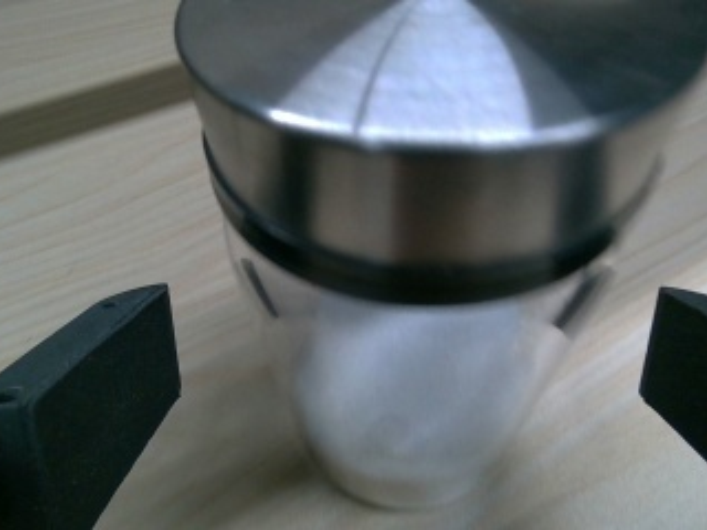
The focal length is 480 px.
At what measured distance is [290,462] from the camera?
0.456 feet

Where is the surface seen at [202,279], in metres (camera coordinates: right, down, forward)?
(-0.056, 0.005, 0.180)

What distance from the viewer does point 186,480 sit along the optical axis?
0.452 ft

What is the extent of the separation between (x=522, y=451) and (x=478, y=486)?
1.7 centimetres

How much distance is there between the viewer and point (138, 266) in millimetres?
186

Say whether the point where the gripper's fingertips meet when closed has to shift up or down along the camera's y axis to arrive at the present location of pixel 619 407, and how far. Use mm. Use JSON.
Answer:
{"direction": "down", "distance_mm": 35}

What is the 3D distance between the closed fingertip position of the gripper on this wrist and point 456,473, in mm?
55

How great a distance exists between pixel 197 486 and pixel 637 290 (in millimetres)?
158

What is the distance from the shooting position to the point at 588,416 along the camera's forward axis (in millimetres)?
140

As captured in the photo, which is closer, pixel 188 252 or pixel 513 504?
pixel 513 504

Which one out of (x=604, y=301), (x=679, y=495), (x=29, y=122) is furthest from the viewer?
(x=29, y=122)

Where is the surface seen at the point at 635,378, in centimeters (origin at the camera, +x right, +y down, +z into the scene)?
(8.8, 3.6, 14.7)

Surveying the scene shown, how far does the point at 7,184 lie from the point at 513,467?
0.238 metres

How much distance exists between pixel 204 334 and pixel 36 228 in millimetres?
97

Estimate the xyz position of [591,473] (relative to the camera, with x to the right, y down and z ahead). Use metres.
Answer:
(0.066, 0.058, 0.130)

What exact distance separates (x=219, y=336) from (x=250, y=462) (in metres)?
0.044

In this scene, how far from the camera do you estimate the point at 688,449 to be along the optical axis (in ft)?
0.437

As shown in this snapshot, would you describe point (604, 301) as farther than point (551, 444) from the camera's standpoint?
Yes

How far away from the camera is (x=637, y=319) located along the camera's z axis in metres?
0.160

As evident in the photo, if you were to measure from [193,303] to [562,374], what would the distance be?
0.127m

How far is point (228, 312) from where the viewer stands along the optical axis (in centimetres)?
17.1

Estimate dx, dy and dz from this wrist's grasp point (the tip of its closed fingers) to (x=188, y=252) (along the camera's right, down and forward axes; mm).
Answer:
(-76, -12, 75)

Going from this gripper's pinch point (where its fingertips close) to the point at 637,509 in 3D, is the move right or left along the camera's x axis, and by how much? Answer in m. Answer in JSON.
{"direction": "right", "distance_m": 0.063}

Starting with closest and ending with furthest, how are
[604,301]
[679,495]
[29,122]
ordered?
[679,495], [604,301], [29,122]

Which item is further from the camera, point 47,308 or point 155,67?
point 155,67

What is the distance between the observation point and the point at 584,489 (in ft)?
0.420

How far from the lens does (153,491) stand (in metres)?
0.136
